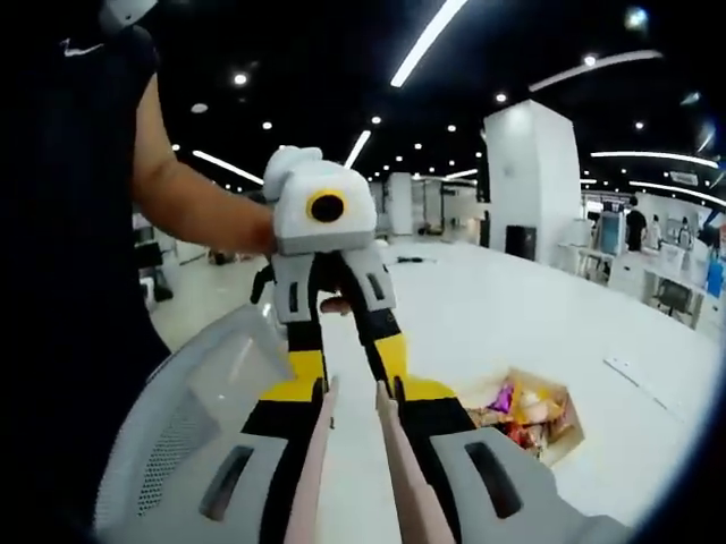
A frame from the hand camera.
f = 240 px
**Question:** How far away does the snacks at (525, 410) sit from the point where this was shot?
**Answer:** 22.3 centimetres

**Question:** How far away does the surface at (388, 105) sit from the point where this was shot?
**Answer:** 302.2 centimetres

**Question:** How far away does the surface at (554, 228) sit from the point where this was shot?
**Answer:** 216.0 centimetres

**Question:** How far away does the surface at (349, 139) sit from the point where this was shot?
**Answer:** 449.1 centimetres

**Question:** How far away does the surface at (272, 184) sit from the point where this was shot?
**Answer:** 16.9 centimetres

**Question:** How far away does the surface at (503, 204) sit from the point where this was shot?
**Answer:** 279.9 centimetres

